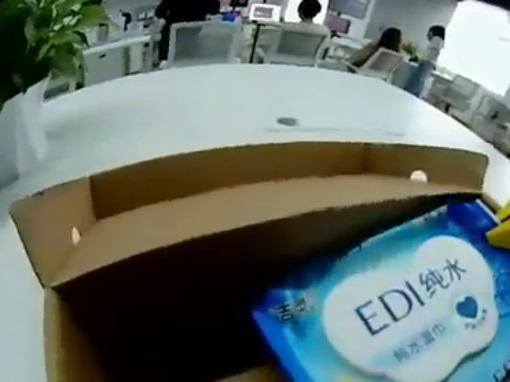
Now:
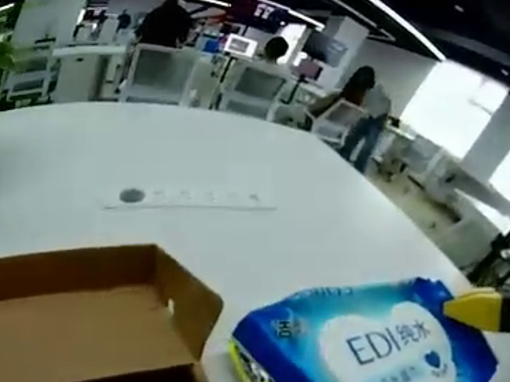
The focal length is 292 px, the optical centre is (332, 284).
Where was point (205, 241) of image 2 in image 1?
hidden
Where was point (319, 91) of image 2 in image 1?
[353, 43]
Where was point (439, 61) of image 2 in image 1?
[460, 1]
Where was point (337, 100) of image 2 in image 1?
[376, 50]
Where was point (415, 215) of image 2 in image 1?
hidden
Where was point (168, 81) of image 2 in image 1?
[212, 53]
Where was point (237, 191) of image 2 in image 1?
[366, 120]
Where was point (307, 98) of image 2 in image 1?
[340, 52]
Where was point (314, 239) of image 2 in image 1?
hidden
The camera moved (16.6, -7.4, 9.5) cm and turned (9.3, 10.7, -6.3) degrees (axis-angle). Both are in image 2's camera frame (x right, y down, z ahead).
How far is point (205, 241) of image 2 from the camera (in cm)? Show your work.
In image 1: hidden, so can't triangulate
Estimated depth ≈ 35.4 cm
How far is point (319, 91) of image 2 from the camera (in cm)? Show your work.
In image 1: (353, 43)
Lens distortion: too large to triangulate
Estimated depth ≈ 301.1 cm
